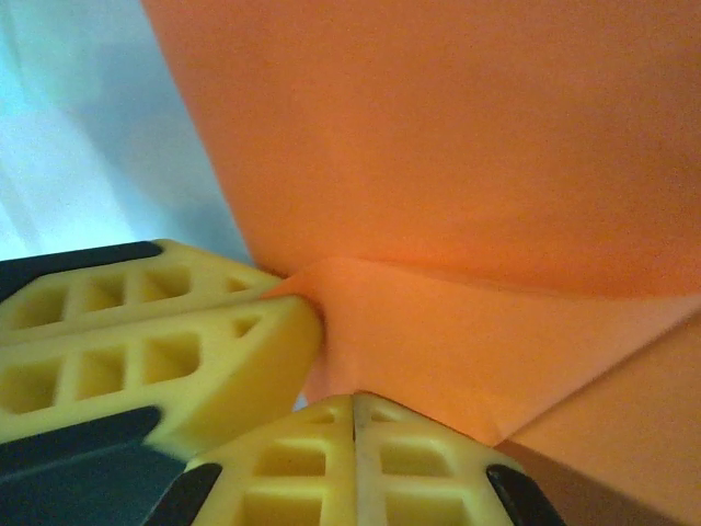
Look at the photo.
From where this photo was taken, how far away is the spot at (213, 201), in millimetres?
119 millimetres
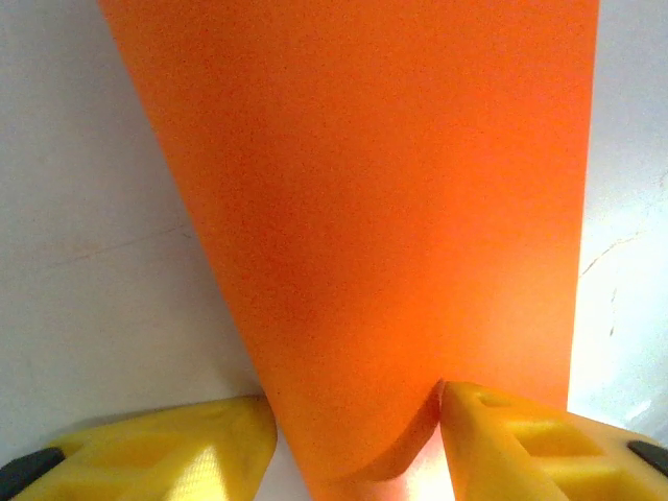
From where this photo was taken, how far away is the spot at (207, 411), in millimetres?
77 millimetres
